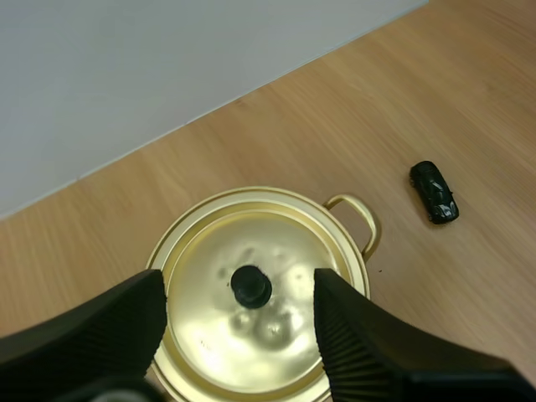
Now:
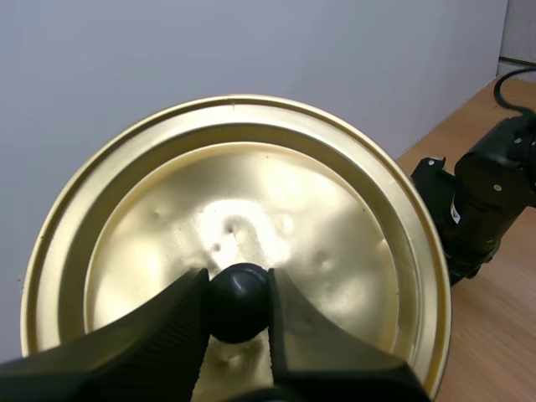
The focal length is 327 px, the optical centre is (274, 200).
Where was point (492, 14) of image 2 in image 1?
out of view
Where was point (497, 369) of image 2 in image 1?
[459, 319]
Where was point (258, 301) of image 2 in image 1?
moved
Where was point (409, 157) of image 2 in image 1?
[395, 28]
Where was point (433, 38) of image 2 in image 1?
out of view
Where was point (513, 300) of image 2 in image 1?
[495, 234]
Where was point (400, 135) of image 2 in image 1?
out of view
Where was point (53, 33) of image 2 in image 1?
out of view
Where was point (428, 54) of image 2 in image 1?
out of view
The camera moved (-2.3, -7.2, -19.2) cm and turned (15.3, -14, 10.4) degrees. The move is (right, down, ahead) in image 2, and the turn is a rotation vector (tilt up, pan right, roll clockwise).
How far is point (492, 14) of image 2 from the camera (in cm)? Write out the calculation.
In image 1: out of view, so can't triangulate
Depth by eye ≈ 58.5 cm
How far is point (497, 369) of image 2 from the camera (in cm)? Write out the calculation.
In image 1: (459, 319)
Lens distortion: small
Without the rotation = (459, 319) rotated by (-15.3, 14, -10.4) degrees = (666, 414)
Shift in x = 666 - 497 = 169 px
Pixels from centre = 666 - 274 = 392 px
Depth = (focal length · move right - pixels from centre · move ahead) / shift = (327 · (-2.3) - 392 · (-19.2)) / 169 = (-752.1 - (-7526.4)) / 169 = 6774.3 / 169 = 40.1 cm
